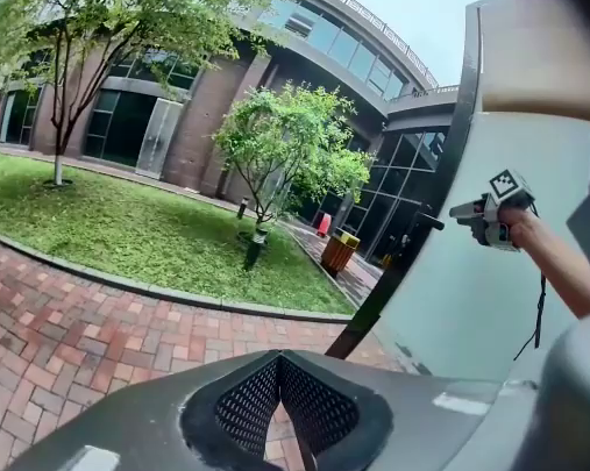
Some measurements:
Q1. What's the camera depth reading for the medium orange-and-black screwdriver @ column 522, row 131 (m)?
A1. no medium orange-and-black screwdriver in this image

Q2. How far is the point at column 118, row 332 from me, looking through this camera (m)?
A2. approximately 0.62 m

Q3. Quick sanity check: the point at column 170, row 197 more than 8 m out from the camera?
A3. no

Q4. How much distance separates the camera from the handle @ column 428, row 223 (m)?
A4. approximately 0.49 m

